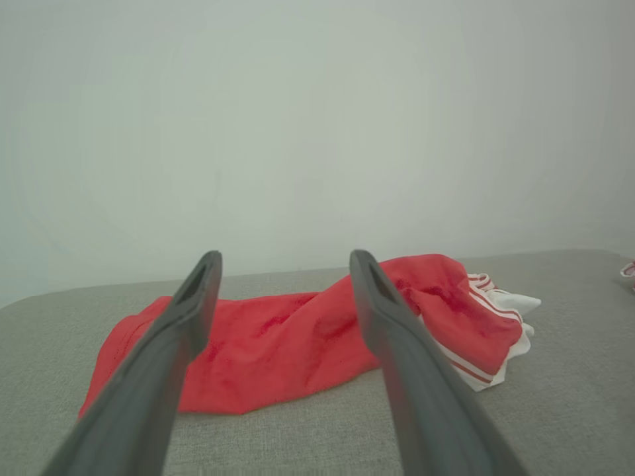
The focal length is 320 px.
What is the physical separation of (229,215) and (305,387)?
424mm

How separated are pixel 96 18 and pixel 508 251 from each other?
92.7 centimetres

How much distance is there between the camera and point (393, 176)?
665 mm

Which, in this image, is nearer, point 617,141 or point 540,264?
point 540,264

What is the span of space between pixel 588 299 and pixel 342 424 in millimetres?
385

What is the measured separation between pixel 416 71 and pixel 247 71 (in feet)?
1.00

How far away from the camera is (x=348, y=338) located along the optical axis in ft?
1.00

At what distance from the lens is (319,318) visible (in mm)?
293

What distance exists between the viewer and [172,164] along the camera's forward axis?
22.42 inches

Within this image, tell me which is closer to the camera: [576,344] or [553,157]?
[576,344]

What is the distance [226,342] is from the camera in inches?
11.58

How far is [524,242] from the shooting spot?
78.0 cm

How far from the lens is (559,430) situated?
25.6 cm

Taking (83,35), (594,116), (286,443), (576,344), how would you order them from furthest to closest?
1. (594,116)
2. (83,35)
3. (576,344)
4. (286,443)

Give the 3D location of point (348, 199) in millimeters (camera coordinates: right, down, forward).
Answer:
(60, -76, 661)

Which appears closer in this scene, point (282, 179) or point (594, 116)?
point (282, 179)

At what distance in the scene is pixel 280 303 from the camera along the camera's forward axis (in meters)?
0.36

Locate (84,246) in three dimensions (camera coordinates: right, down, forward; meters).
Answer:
(-0.452, 0.016, 0.577)

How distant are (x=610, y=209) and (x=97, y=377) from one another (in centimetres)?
104.5

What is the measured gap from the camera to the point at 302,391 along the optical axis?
0.867 feet

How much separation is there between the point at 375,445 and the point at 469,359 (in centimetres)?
10.2

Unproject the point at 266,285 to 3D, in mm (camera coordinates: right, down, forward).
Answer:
(-73, 69, 457)

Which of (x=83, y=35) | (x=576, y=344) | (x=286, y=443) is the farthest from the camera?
(x=83, y=35)
